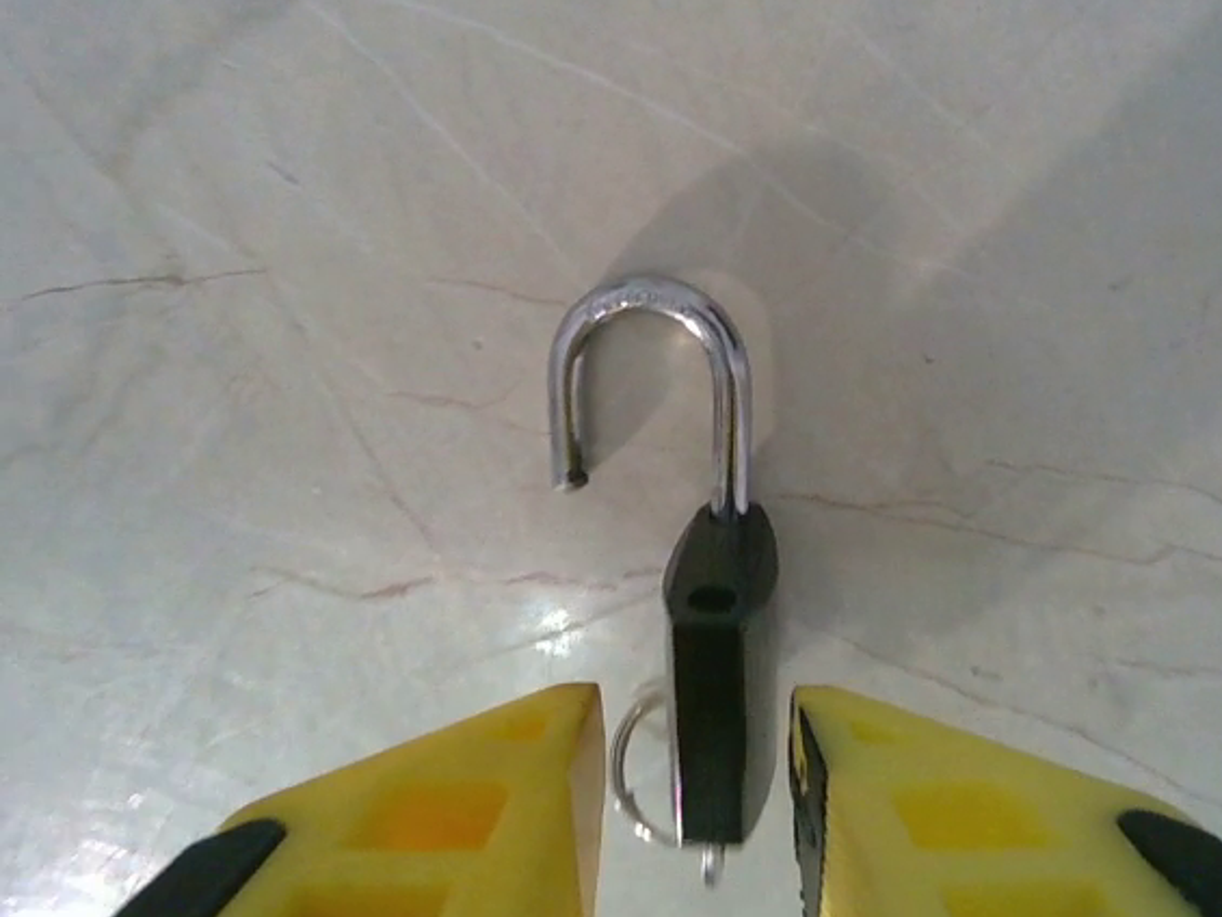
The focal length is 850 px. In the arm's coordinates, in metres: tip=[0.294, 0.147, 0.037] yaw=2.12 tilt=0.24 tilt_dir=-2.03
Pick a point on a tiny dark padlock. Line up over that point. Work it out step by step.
Tiny dark padlock: at (723, 675)
Going straight down, the gripper lands at: (695, 730)
Error right in the image ≈ 0.003 m
Error up in the image ≈ 0.009 m
Image right, in the arm's axes = (cos(yaw), sin(yaw)) = (cos(2.12), sin(2.12)) = (-0.522, 0.853)
Image up, in the arm's axes = (-sin(yaw), cos(yaw)) = (-0.853, -0.522)
Move = error right * image right + error up * image up = 0.003 * (-0.522, 0.853) + 0.009 * (-0.853, -0.522) = (-0.009, -0.002) m
New position = tip + move = (0.294, 0.147) + (-0.009, -0.002) = (0.285, 0.145) m
Length of the move = sqrt((-0.009)^2 + (-0.002)^2) = 0.009 m
Lined up to begin with (within 0.02 m)? 0.009 < 0.02, so yes
